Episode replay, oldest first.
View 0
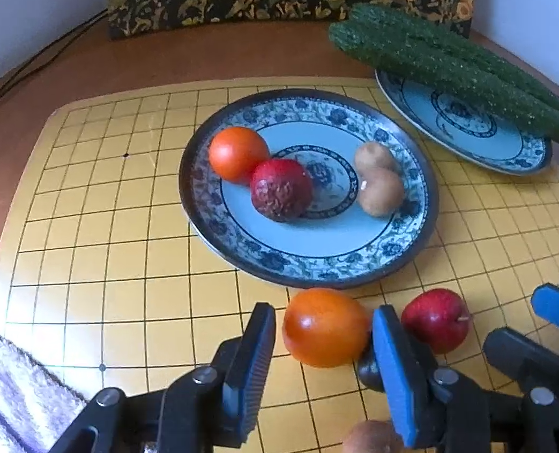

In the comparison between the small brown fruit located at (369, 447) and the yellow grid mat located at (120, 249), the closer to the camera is the small brown fruit.
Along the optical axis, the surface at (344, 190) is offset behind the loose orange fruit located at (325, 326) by 7 centimeters.
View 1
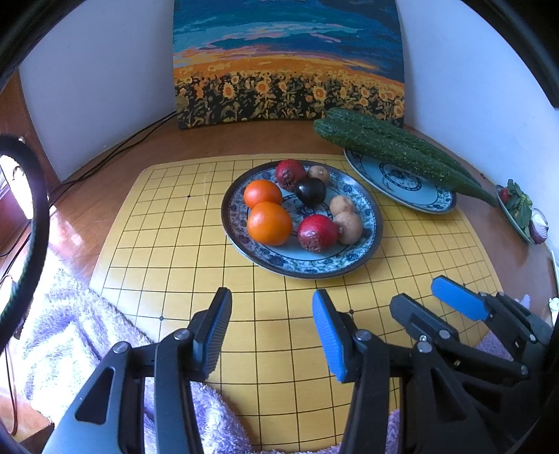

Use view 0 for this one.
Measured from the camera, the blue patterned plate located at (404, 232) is 17 centimeters away.
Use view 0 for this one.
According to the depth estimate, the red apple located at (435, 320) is 12 centimeters from the camera.
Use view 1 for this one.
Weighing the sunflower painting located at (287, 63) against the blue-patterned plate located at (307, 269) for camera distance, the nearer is the blue-patterned plate.
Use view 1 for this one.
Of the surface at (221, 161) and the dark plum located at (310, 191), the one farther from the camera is the surface at (221, 161).
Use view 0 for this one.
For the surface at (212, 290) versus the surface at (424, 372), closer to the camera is the surface at (424, 372).
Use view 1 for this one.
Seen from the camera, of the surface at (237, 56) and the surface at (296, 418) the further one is the surface at (237, 56).
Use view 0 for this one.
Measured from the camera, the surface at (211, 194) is 18 centimeters away.
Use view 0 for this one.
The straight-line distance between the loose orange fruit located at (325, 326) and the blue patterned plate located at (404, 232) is 8 centimeters.
